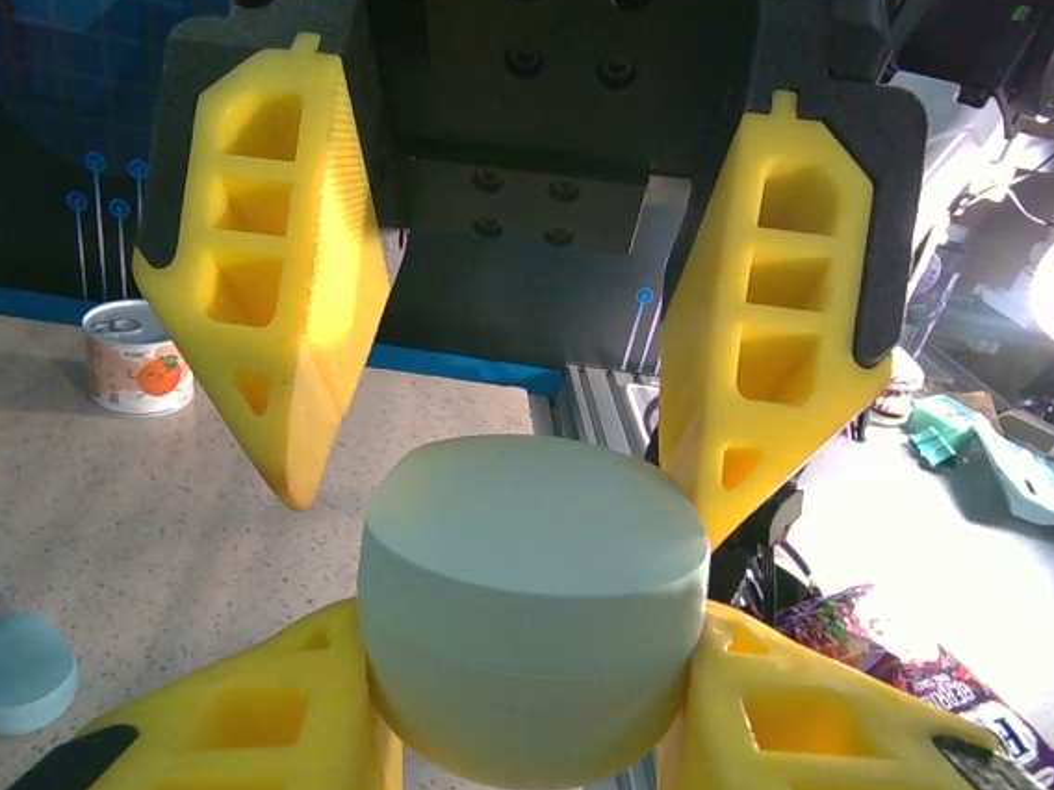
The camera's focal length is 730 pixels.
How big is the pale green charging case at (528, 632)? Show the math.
Physical span ≈ 4.2 cm
Edges: (518, 789), (542, 436)
Apparent span = √((542 - 518)² + (789 - 436)²) = 354 px
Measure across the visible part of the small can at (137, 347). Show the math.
Physical span ≈ 9.2 cm
Edges: (131, 300), (146, 416)
Apparent span = √((146 - 131)² + (416 - 300)²) = 117 px
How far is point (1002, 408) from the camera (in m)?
0.886
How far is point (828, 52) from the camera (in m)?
0.101
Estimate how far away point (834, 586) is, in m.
0.530
